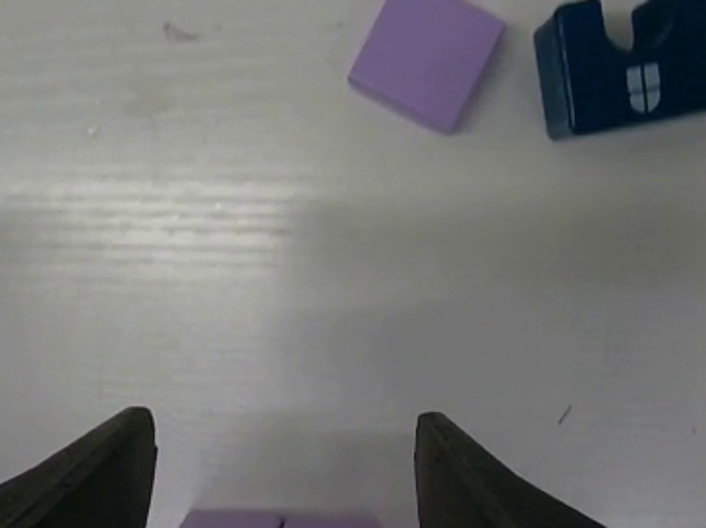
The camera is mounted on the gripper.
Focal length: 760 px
If the arm must stay on the far side of the light-purple block at (430, 47) from the dark blue notched block at (695, 60), which side of the light-purple block at (430, 47) should it be on, left or right?
left

If the robot exchanged the positions of the light-purple block at (430, 47) and the dark blue notched block at (695, 60), would the dark blue notched block at (695, 60) appear on the left or right of the light-purple block at (430, 47)?
left

